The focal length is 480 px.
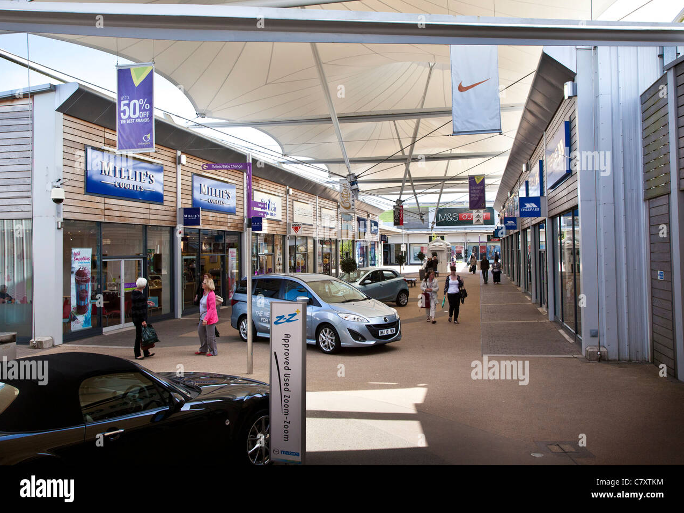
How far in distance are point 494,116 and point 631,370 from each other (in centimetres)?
651

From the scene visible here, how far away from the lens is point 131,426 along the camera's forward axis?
3603 mm

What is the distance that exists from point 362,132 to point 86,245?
85.4 ft

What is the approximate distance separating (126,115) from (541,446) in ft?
32.2

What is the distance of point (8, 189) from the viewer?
11457mm

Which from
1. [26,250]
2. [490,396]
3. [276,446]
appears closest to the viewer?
[276,446]

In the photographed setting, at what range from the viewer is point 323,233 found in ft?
109

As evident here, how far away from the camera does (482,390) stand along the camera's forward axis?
7.27 m

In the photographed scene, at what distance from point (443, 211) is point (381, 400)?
221ft

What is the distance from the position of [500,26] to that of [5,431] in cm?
540

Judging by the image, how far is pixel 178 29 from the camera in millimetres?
4886

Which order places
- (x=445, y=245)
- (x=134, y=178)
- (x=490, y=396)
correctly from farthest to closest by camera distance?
(x=445, y=245)
(x=134, y=178)
(x=490, y=396)

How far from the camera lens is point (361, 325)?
968 centimetres

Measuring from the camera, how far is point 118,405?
368 cm

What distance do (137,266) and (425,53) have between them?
43.4 ft

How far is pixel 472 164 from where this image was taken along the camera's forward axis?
48881mm

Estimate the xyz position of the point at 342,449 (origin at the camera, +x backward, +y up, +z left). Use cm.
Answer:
(-498, -201, -1)

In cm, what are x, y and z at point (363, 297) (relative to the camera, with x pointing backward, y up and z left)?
(-1126, -95, -50)

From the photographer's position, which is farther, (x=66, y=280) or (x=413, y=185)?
(x=413, y=185)

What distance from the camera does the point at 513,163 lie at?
2243 centimetres

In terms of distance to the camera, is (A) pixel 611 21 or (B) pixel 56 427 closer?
(B) pixel 56 427

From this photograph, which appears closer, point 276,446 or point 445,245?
point 276,446

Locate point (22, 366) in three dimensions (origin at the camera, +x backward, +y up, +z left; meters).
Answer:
(-3.43, -0.79, 2.29)
